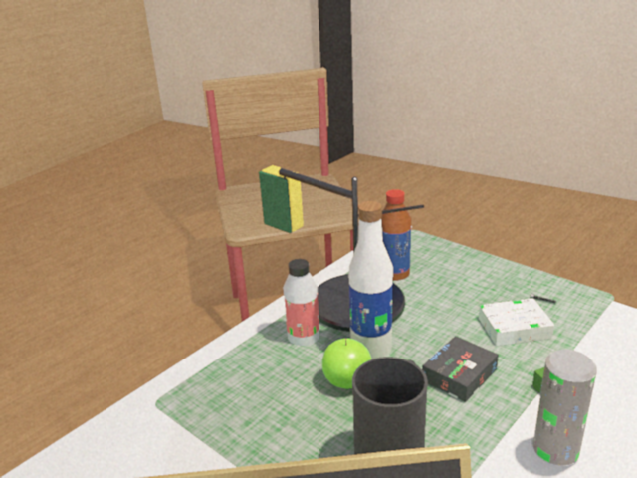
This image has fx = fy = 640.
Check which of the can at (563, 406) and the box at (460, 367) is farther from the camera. The box
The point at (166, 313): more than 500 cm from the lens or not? No
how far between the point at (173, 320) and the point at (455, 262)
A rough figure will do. 149 cm
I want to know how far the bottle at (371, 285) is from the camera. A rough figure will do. 86 cm
